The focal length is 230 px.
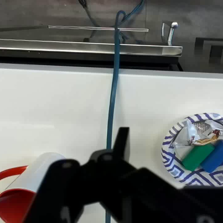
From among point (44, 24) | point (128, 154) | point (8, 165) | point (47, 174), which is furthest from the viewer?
point (44, 24)

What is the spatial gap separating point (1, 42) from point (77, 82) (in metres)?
0.200

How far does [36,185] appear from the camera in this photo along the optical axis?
38.0 centimetres

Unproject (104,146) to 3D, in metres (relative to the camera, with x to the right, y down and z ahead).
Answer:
(-0.014, 0.067, 0.447)

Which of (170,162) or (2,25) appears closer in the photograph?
(170,162)

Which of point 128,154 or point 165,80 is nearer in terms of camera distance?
point 128,154

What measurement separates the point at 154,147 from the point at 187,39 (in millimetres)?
900

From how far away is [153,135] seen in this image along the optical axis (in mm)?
420

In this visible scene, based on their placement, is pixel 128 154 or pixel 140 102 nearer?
pixel 128 154

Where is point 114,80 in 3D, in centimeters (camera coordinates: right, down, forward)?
(0.5, -5.2, 38.0)

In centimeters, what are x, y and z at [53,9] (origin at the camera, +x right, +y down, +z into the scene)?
(-28.9, -51.8, 121.9)

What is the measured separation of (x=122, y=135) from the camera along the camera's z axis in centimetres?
14.2

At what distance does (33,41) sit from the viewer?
482mm

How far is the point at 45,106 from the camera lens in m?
0.433

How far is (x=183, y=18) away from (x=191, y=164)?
94.0 cm

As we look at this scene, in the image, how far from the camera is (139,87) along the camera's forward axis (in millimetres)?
387

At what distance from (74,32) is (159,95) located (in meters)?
0.913

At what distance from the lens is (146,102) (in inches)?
15.61

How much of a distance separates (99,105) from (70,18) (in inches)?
37.22

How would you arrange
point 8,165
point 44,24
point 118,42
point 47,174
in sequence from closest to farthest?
point 47,174
point 118,42
point 8,165
point 44,24

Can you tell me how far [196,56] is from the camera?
0.691 meters

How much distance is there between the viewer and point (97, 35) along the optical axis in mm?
1136

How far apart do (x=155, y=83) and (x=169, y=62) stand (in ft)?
0.209
